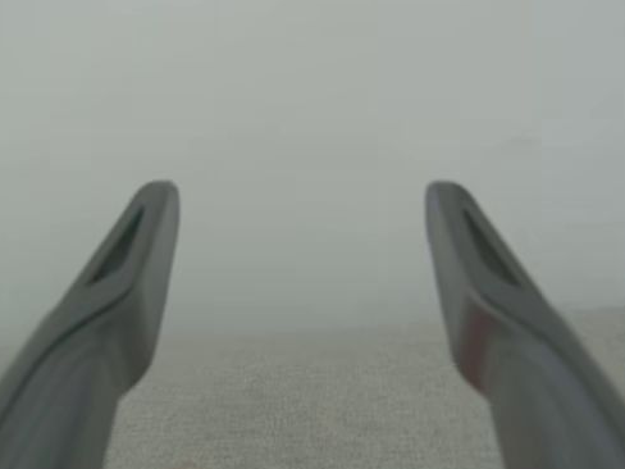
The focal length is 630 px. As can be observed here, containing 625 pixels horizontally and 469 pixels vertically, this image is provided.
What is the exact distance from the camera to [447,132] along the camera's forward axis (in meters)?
0.56

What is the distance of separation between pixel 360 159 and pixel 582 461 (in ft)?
1.70

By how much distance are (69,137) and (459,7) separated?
377 millimetres

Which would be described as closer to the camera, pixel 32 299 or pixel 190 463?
pixel 190 463

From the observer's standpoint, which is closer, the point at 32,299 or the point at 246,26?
the point at 246,26

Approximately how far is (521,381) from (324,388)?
316mm

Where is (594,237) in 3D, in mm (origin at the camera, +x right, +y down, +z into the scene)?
(264, 2, 593)

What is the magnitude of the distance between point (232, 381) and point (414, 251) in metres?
0.27

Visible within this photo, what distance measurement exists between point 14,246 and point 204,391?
352mm

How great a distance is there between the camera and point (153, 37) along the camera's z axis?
53.8cm

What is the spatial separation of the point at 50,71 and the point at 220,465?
1.316 feet

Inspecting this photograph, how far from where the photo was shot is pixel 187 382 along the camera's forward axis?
407 mm

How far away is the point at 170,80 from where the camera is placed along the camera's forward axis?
21.76 inches

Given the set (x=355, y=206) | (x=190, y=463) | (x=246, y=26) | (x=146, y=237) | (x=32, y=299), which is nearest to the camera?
(x=146, y=237)

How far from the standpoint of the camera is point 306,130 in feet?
1.85

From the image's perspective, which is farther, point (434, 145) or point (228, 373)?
point (434, 145)

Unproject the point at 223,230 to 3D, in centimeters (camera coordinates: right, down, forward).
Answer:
(-8.8, -0.6, 61.2)

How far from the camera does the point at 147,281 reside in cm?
9.0

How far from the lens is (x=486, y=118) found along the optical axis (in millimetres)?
551

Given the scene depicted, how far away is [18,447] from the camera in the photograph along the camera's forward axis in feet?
0.22

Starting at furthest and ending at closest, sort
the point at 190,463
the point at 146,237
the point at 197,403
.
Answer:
the point at 197,403 > the point at 190,463 > the point at 146,237

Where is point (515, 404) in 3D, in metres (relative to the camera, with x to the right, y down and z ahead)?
(0.024, 0.020, 0.077)

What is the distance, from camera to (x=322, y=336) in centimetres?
45.8
